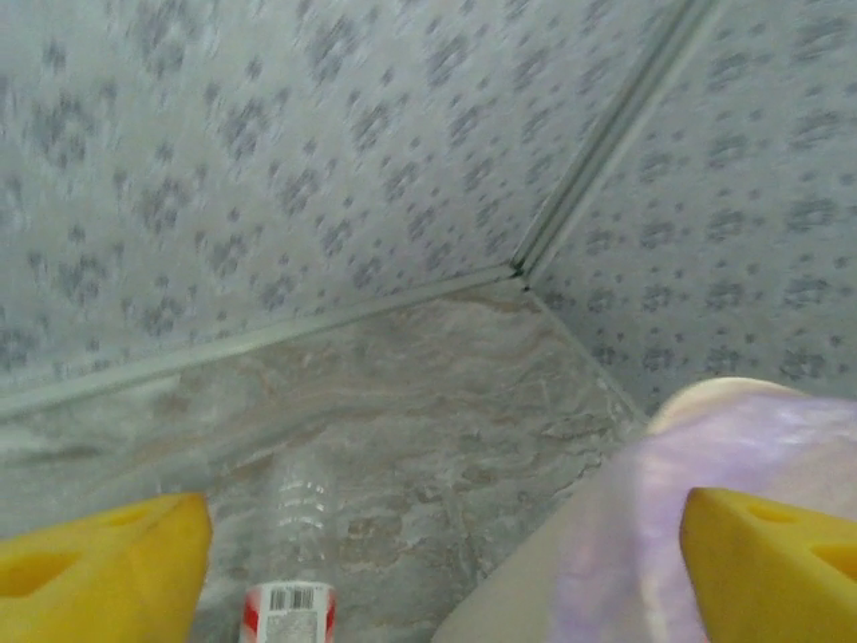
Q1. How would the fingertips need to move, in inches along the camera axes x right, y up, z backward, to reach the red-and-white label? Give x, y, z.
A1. [-3.9, -6.1, -9.7]

